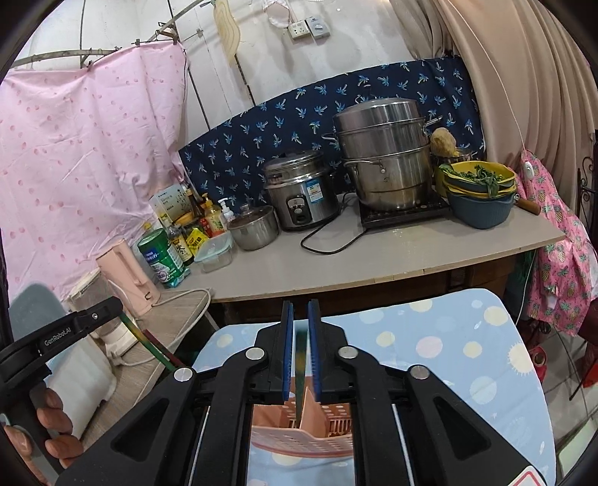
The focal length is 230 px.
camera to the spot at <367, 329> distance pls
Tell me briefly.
That's 0.417 m.
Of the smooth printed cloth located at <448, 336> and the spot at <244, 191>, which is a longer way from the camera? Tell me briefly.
That's the spot at <244, 191>.
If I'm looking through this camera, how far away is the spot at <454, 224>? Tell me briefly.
It's 0.557 m away.
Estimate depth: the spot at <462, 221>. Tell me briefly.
The camera is 0.554 m from the spot at <462, 221>.
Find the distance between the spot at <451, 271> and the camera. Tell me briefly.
Roughly 0.588 m.
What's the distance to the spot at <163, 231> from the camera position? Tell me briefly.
Around 0.744 m.
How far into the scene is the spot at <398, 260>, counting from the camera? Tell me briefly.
The depth is 0.520 m.
